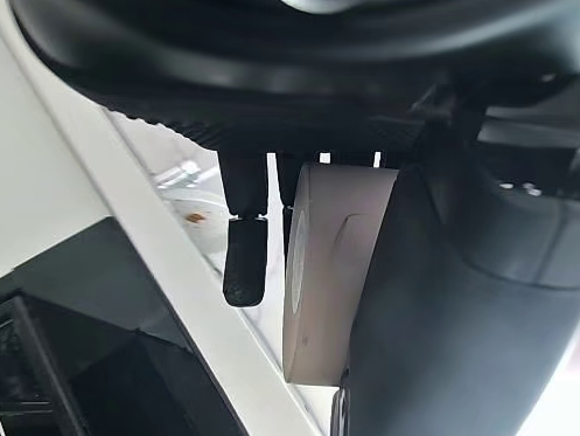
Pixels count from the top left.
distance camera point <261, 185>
It's about 13.8 cm away.
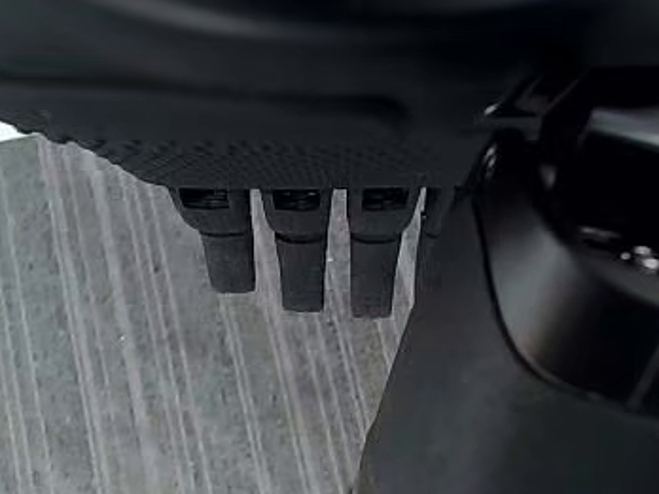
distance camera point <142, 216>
It's about 61.1 cm away.
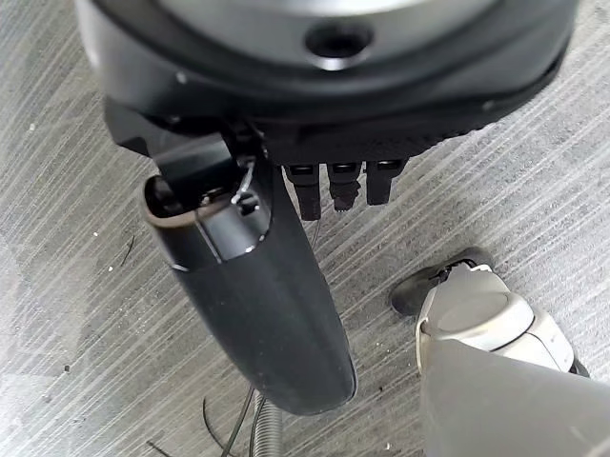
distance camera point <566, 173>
It's about 46.9 cm away.
